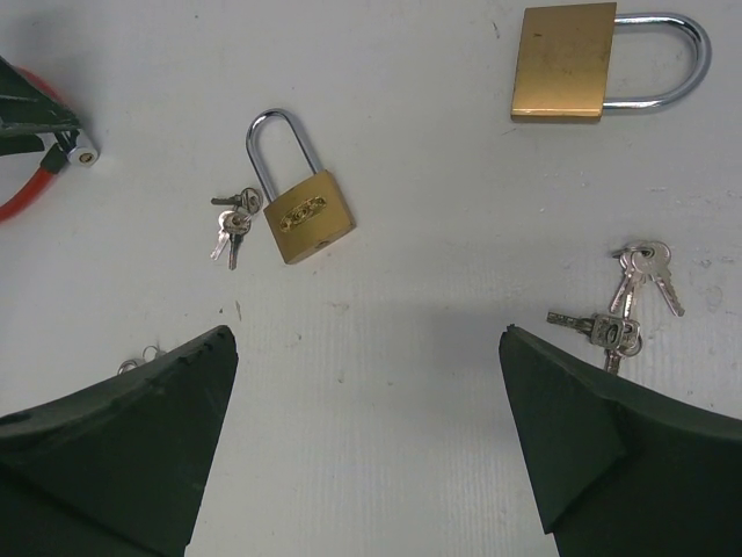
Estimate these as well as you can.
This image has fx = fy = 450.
Q: Which side edge, right or left, could the key at [223, 240] reach with the shorter sideways trip?
[A] right
[B] left
A: B
Q: Pushing it away from the image centre, which direction does the key at [223, 240] go: right or left?
[A] right
[B] left
A: B
